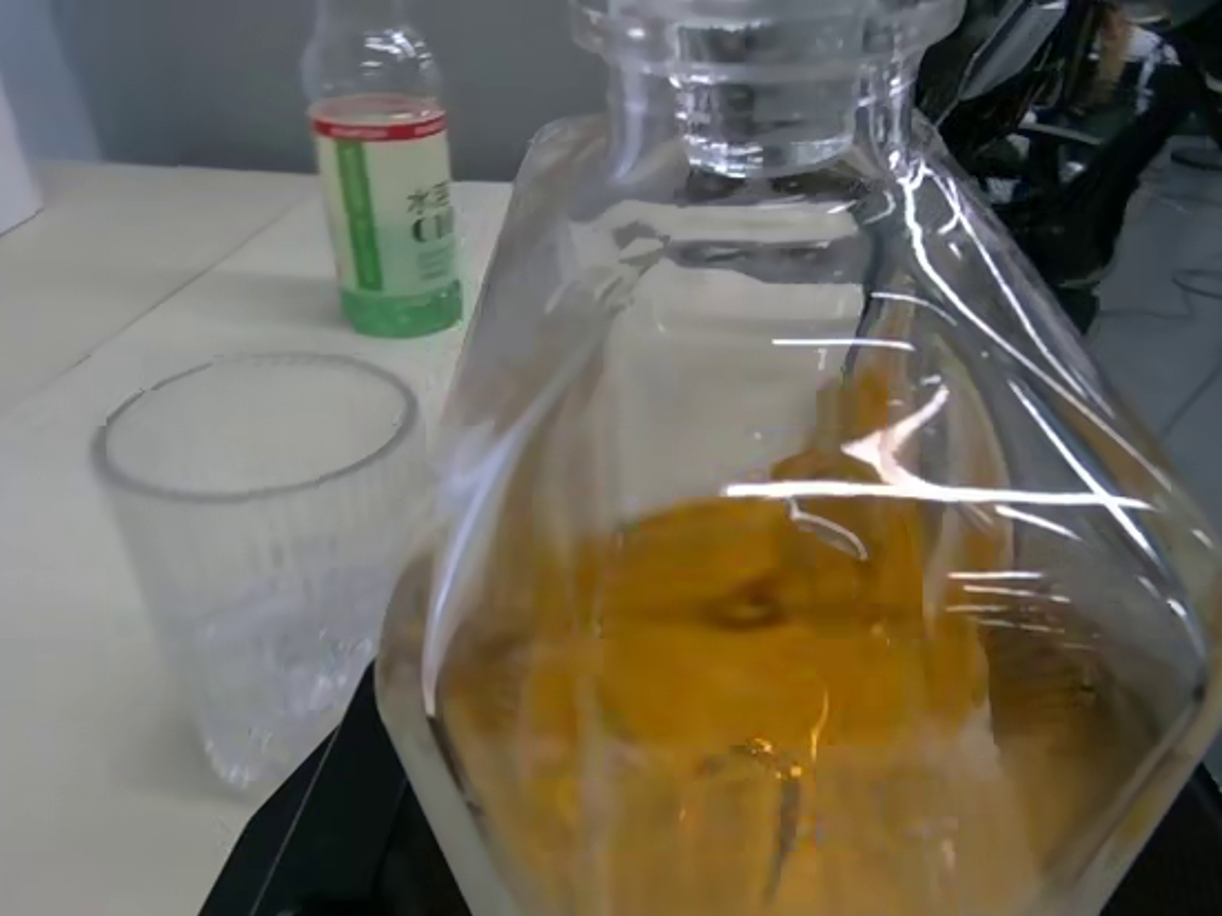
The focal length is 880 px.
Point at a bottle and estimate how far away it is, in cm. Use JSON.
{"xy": [371, 67], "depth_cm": 39.4}
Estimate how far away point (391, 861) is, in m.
0.06
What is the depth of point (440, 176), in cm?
43.1
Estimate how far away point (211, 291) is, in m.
0.48
